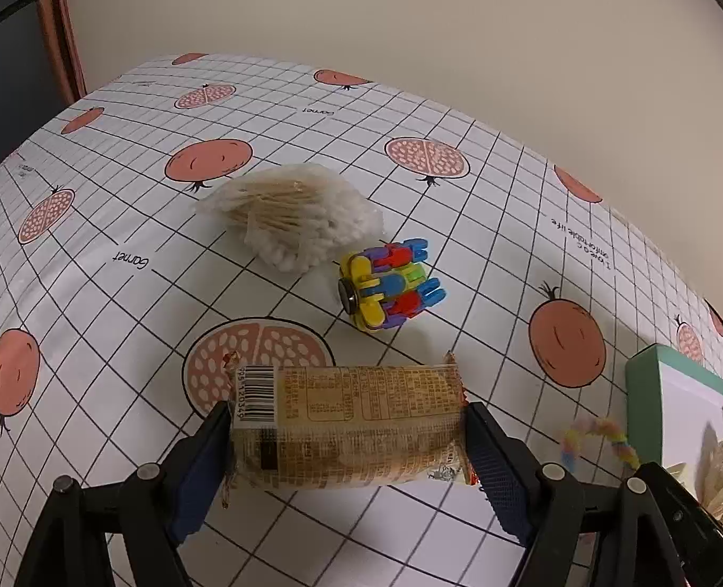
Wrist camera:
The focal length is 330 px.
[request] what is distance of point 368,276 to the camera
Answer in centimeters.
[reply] 14 cm.
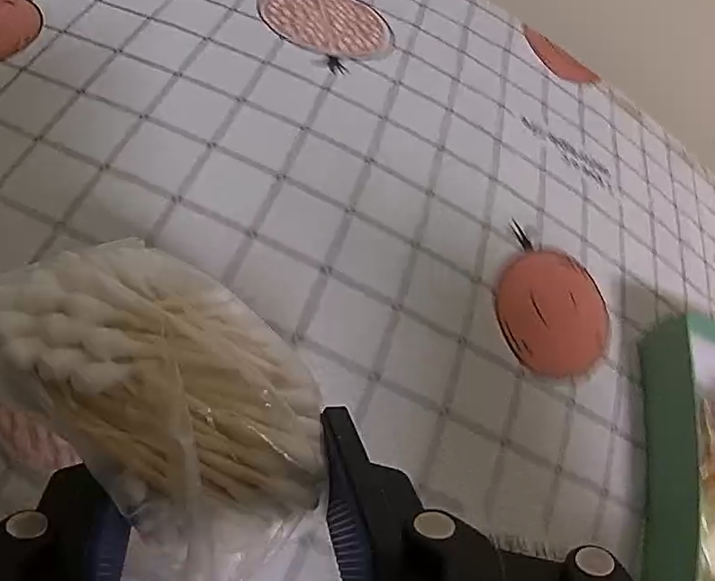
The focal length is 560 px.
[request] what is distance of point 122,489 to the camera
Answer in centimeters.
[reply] 9 cm.
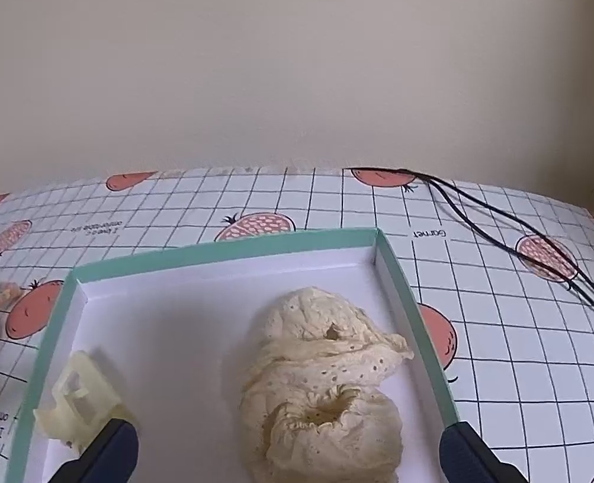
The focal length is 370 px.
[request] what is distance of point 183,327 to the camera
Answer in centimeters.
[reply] 23 cm.
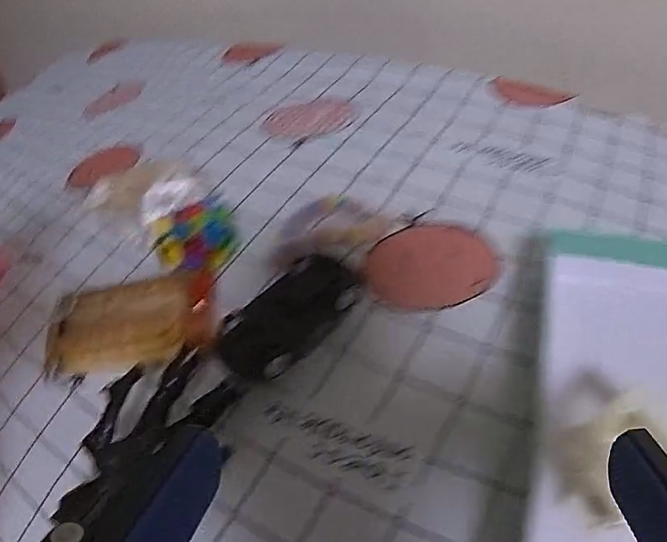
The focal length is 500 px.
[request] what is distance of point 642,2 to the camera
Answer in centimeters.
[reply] 31 cm.
